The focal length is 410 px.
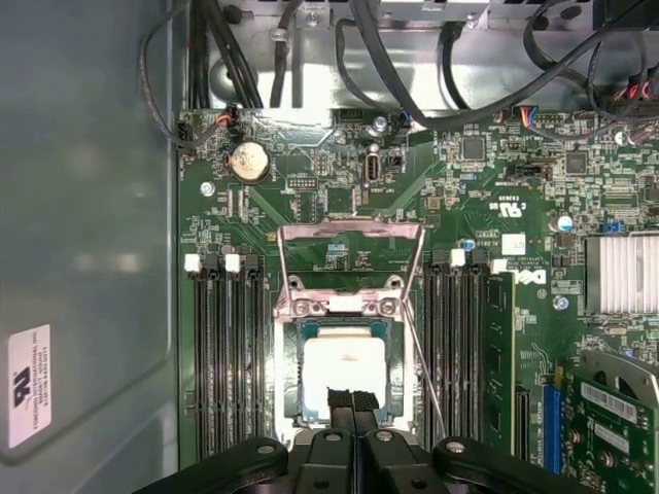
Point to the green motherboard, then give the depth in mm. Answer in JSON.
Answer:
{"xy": [310, 185], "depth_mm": 228}

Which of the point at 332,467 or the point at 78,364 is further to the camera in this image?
the point at 78,364

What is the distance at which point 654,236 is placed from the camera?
22.9 cm

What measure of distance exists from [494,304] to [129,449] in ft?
0.615

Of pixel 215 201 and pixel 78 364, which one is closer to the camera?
pixel 78 364

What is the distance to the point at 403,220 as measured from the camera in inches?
9.08

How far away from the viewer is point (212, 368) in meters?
0.226

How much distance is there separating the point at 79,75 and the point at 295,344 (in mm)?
156

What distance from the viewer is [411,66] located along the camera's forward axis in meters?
0.243

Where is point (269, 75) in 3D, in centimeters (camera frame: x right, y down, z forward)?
(-3.5, -10.7, 24.4)

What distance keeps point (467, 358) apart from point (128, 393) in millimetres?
172

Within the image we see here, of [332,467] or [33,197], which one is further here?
[33,197]

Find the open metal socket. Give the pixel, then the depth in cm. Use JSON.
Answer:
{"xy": [340, 307], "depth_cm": 22.3}

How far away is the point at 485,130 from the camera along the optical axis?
23.0cm

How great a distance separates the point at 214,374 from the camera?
0.739ft

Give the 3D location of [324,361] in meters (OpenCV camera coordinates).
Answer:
(-0.001, 0.059, 0.220)

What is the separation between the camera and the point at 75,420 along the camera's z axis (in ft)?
0.448

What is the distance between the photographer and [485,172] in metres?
0.230

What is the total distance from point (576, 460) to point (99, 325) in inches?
9.22
